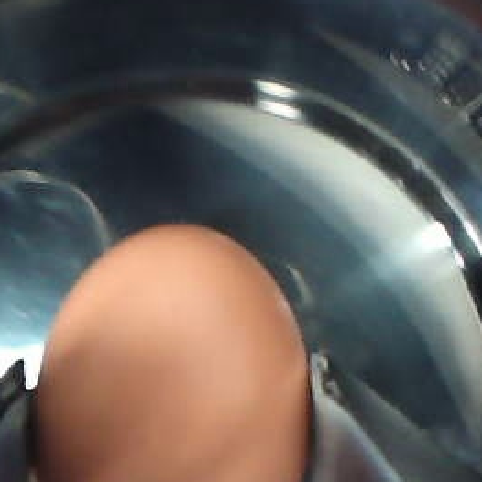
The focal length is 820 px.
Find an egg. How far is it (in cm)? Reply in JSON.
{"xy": [171, 415], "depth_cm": 10.8}
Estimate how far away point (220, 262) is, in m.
0.12
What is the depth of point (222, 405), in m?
0.11
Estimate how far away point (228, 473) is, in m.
0.11
